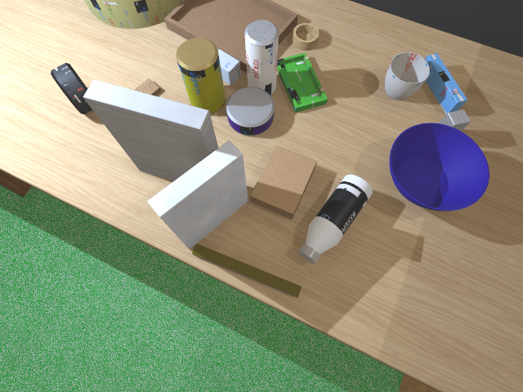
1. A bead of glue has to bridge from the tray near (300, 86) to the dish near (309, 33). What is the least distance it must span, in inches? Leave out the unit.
0.7
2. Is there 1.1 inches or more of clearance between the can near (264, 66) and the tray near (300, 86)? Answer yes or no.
No
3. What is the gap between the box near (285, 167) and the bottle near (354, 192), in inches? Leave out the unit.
1.1
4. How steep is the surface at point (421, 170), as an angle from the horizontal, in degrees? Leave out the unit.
0
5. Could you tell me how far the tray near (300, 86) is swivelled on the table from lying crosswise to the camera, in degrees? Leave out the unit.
72
